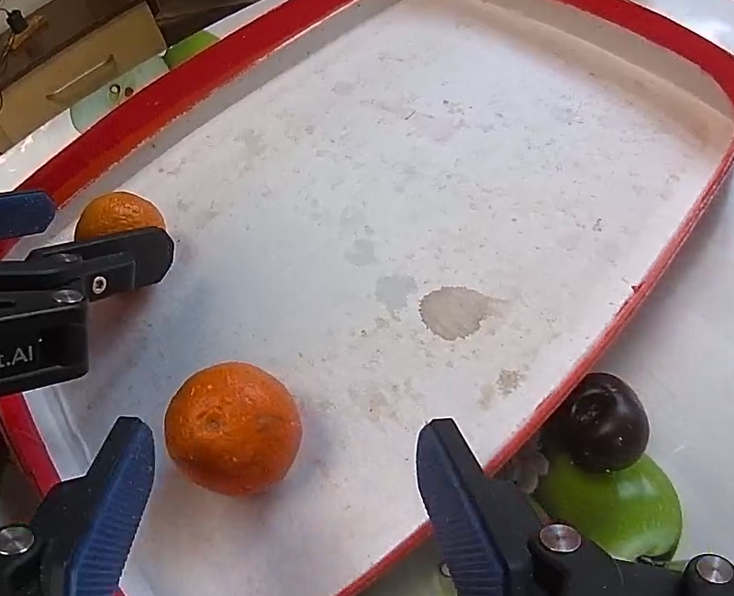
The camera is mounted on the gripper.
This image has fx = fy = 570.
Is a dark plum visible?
Yes.

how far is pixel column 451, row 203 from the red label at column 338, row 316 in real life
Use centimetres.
Not found.

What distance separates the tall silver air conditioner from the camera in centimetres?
Not visible.

